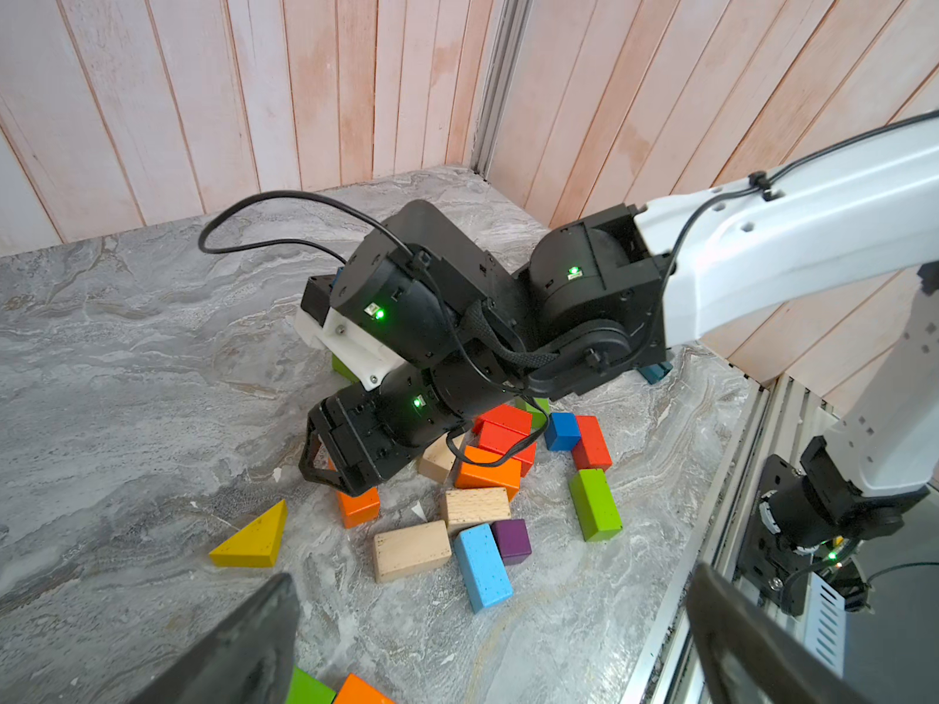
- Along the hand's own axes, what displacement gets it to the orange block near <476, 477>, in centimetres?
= left by 1.4, down by 17.0 and forward by 22.0
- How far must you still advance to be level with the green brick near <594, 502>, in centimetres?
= 22.3
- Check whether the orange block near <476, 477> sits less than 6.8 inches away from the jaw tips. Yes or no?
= No.
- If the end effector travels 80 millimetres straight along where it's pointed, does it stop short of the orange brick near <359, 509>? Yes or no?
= Yes.
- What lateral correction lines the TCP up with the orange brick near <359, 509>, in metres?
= left by 0.109
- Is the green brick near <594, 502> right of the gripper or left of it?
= right
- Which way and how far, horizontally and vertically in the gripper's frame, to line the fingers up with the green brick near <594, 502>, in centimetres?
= right by 10.0 and down by 20.2
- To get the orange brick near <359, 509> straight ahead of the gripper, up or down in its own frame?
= down
